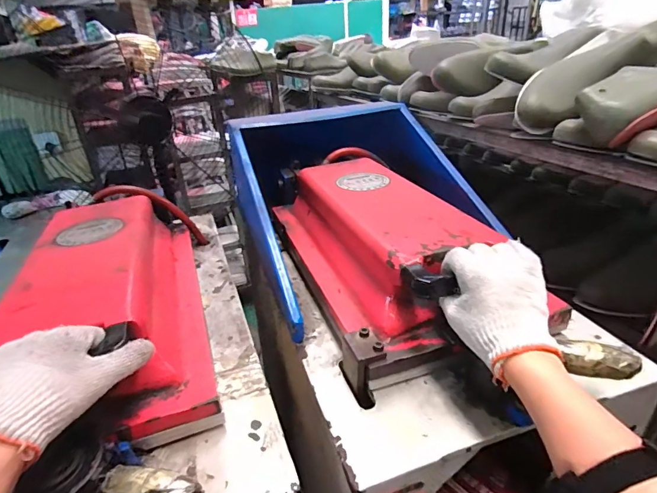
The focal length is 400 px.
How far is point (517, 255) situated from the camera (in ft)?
1.47

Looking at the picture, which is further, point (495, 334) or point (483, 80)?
point (483, 80)

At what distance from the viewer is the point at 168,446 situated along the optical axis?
42.9 cm

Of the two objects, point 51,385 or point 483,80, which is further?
point 483,80

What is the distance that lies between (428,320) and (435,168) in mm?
400

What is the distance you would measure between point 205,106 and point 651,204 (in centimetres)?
216.8

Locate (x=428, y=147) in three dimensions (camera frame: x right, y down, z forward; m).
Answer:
(0.203, -0.202, 0.827)

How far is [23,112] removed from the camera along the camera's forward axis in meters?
1.58

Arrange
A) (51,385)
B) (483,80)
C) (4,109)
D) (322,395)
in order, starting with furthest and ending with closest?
1. (4,109)
2. (483,80)
3. (322,395)
4. (51,385)

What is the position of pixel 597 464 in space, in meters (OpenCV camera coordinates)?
(0.187, 0.151, 0.292)

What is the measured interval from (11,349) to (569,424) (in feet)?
1.51

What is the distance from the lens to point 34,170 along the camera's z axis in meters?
1.63

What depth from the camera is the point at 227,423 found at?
1.476ft

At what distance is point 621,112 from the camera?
52.0 cm

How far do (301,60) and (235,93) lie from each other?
1.446 feet

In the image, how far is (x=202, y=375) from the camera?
462 mm

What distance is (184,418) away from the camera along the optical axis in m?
0.42

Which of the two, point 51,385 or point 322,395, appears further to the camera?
point 322,395

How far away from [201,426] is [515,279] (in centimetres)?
37.0

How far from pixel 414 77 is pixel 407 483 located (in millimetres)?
837

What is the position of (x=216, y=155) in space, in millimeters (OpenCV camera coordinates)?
(-577, -470, 2032)

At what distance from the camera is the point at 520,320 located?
1.318 feet

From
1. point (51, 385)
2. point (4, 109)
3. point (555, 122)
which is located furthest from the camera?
point (4, 109)
